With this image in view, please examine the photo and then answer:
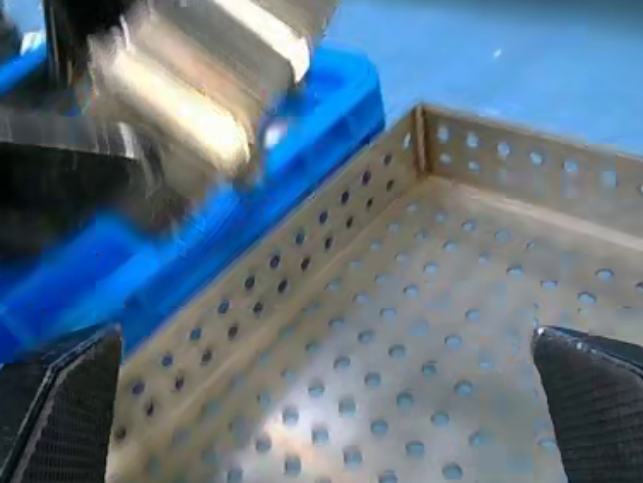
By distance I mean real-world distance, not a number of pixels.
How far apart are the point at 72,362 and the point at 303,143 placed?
0.201 meters

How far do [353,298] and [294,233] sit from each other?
0.034 m

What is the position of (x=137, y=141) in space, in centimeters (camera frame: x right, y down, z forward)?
(-2.6, -1.4, 9.5)

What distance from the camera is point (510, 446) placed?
211 mm

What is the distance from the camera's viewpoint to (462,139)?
300 millimetres

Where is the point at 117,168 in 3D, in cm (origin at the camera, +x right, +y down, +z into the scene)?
(-2.9, -1.0, 9.3)

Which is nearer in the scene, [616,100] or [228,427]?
[228,427]

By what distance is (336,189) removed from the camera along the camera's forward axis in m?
0.281

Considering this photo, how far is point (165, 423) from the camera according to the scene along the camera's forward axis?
0.776 ft

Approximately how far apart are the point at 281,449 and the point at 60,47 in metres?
0.142

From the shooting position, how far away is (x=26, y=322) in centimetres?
26.6

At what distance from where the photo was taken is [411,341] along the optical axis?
24.8 centimetres

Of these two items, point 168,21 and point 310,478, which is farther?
point 310,478

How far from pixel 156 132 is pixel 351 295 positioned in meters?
0.179

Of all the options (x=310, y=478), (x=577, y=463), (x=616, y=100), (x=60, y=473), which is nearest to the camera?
(x=60, y=473)

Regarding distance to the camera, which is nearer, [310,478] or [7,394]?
[7,394]

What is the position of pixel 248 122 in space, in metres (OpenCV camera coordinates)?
(-0.011, -0.018, 0.102)

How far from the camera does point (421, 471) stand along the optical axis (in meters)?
0.209

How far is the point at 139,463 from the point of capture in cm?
22.6

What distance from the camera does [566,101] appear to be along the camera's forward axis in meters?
0.338

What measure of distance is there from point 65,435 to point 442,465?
159 millimetres

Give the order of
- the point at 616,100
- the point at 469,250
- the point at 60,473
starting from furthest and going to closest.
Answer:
the point at 616,100 > the point at 469,250 > the point at 60,473
